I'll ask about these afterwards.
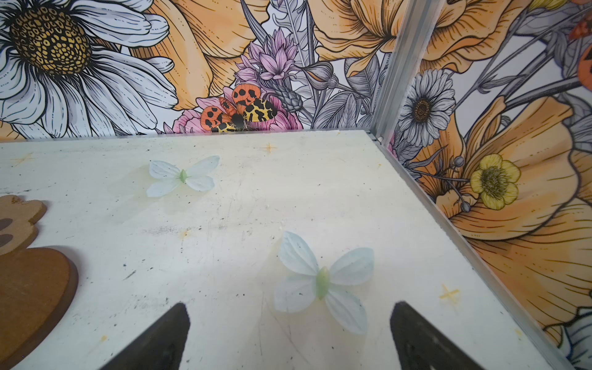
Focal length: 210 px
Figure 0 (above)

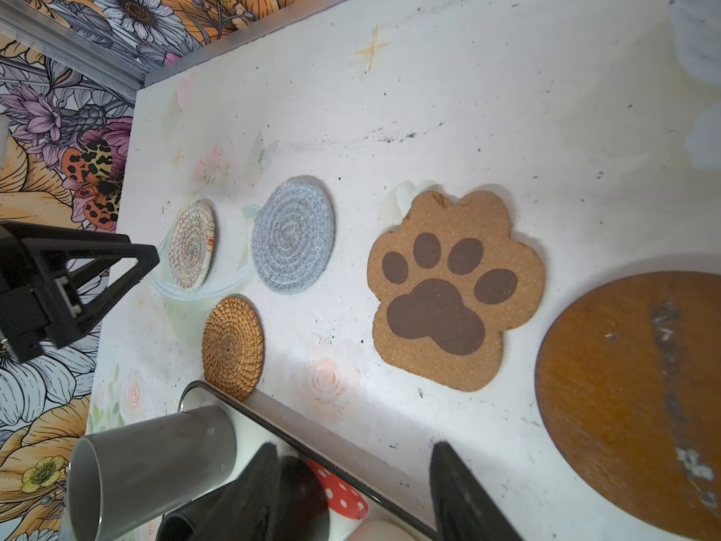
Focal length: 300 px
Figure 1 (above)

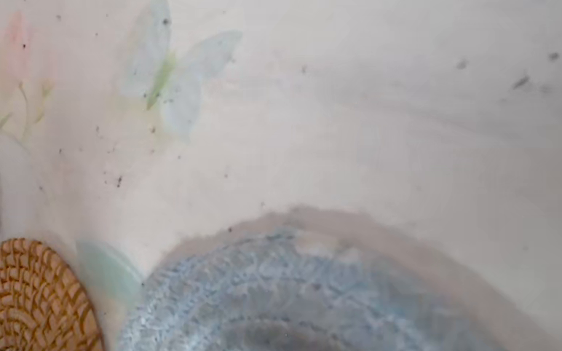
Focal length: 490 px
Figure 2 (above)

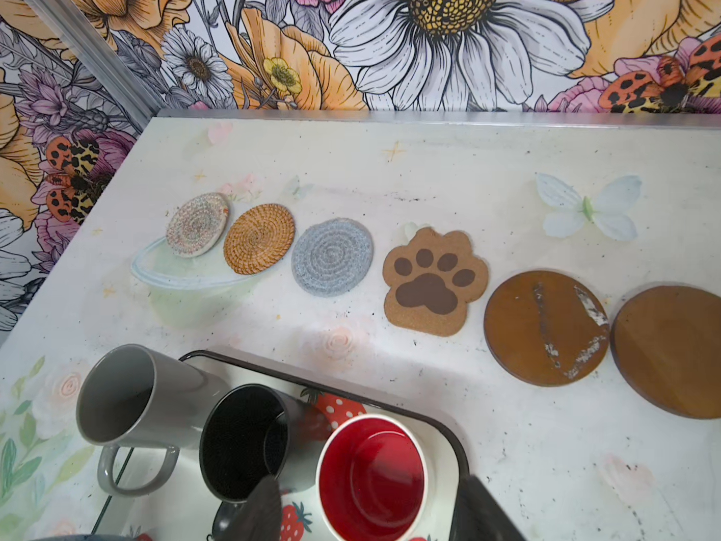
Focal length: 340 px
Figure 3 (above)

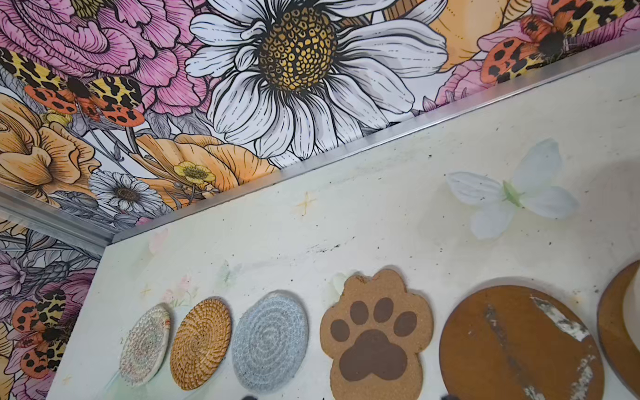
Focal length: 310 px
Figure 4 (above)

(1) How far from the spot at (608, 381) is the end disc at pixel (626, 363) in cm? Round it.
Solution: 2
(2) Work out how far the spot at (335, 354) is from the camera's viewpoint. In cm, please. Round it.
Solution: 30
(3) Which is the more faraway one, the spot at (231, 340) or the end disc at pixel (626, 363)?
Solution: spot at (231, 340)
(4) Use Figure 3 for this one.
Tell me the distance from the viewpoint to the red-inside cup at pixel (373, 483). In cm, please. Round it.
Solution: 31
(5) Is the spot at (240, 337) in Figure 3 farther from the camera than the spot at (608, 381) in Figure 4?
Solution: yep
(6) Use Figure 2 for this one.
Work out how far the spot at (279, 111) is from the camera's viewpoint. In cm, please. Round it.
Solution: 13
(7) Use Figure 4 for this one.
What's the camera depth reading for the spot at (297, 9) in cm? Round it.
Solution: 34
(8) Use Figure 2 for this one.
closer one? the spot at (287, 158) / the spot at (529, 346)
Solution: spot at (529, 346)
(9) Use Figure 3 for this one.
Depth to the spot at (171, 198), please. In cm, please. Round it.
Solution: 59
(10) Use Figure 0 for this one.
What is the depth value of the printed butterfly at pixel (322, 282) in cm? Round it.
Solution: 21
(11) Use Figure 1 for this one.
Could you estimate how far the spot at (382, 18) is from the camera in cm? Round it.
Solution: 27
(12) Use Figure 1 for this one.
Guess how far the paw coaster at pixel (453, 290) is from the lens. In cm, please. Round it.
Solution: 20
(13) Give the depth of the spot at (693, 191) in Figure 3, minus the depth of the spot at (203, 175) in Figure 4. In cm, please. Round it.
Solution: -22
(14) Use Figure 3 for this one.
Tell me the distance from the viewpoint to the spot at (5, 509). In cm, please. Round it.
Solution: 41
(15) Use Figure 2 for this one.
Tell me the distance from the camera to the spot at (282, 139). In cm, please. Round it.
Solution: 13
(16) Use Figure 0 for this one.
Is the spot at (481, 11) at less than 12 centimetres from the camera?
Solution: nope
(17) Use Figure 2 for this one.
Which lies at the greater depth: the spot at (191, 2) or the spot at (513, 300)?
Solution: spot at (191, 2)
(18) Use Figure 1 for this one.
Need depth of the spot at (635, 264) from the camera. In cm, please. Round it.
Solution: 16
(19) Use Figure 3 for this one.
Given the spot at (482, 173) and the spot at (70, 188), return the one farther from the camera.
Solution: spot at (70, 188)
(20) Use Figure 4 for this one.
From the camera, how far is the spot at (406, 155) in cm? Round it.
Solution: 39
